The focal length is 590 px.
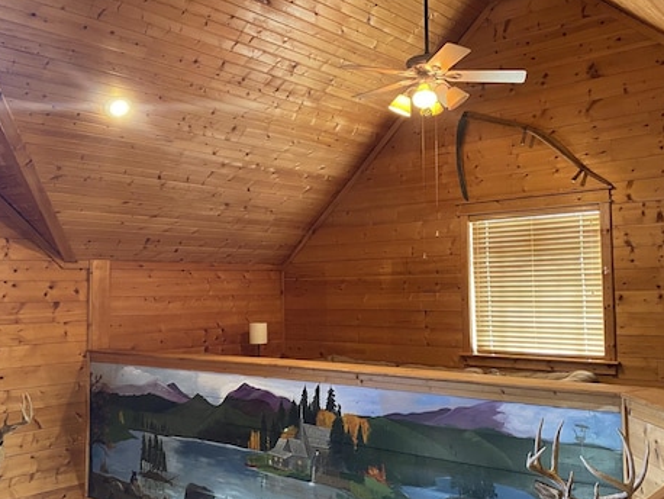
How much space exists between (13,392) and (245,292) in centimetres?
242

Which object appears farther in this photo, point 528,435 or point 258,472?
point 258,472

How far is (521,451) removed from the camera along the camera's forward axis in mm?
2760

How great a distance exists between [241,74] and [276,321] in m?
3.10

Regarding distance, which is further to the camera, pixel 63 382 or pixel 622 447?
pixel 63 382

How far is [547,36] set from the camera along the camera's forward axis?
492 centimetres

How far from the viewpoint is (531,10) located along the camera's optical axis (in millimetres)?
5010

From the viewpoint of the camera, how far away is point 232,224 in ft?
19.2

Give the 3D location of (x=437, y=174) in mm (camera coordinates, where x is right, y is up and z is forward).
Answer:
(1000, 706, 5589)

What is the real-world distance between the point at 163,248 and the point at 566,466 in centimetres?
415

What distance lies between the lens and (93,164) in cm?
451

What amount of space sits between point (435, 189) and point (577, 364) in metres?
2.03

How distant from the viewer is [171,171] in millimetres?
4927

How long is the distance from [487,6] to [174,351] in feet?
14.2

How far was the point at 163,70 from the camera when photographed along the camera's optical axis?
4125 mm

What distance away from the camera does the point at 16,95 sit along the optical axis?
3.80m

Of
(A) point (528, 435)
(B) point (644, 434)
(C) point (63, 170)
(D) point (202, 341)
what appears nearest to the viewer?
(B) point (644, 434)

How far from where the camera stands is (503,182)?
5.13 m

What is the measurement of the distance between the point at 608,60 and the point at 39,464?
5.68 meters

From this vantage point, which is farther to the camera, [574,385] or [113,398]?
[113,398]

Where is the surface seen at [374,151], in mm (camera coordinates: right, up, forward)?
(441, 998, 6054)

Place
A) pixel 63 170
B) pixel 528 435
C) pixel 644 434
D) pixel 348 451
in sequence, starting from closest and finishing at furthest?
pixel 644 434 → pixel 528 435 → pixel 348 451 → pixel 63 170

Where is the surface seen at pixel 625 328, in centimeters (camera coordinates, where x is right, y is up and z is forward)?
(225, -61, 444)
